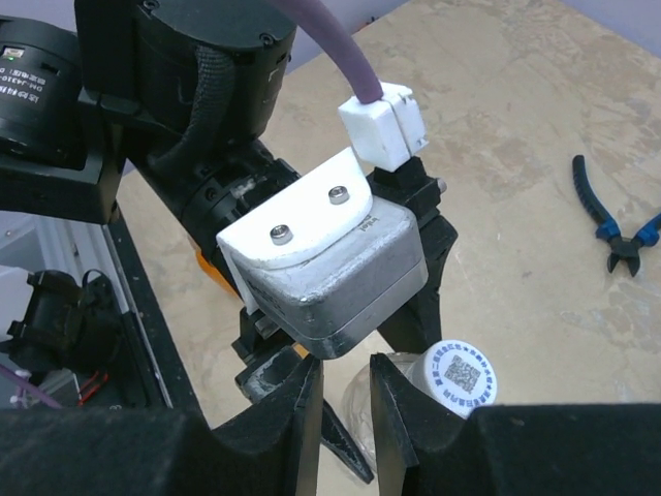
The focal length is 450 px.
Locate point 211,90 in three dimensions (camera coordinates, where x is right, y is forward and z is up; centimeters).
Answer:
(-3.9, 15.0, 5.2)

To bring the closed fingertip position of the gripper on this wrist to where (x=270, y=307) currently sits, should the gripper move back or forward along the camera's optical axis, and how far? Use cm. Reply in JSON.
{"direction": "back", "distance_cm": 2.0}

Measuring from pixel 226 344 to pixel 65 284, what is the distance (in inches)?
6.87

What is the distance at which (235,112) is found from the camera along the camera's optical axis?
168 millimetres

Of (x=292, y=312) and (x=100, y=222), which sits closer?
(x=292, y=312)

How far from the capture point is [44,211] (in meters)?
0.210

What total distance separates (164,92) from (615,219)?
1.570 feet

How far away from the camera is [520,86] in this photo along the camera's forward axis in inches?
23.08

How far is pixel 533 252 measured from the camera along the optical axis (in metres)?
0.475

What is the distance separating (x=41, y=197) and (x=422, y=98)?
52.3 cm

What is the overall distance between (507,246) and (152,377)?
42.5 cm

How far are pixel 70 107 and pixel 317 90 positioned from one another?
20.49 inches

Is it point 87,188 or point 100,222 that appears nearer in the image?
point 87,188

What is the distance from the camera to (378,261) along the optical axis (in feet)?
0.369

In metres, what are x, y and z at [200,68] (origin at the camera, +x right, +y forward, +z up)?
(-0.041, 0.145, 0.057)

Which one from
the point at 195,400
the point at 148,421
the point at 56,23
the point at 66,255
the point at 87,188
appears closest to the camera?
the point at 148,421

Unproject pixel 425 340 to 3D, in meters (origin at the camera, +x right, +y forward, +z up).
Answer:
(0.048, 0.226, -0.047)

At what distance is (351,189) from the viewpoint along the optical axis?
12.6cm

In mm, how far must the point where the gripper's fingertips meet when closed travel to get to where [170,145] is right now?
114

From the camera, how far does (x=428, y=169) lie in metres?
0.561

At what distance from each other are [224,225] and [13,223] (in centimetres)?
66.4

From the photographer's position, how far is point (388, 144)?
0.385 ft

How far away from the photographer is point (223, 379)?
0.500 meters

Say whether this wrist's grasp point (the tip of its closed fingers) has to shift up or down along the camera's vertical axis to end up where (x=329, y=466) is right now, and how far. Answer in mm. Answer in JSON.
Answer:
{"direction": "down", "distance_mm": 173}

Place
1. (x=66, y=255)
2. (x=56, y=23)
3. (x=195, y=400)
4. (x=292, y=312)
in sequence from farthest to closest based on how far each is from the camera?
(x=66, y=255)
(x=56, y=23)
(x=195, y=400)
(x=292, y=312)

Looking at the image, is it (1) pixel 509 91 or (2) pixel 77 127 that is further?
(1) pixel 509 91

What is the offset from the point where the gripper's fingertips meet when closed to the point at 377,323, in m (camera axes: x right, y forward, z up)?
(0.008, -0.025, 0.017)
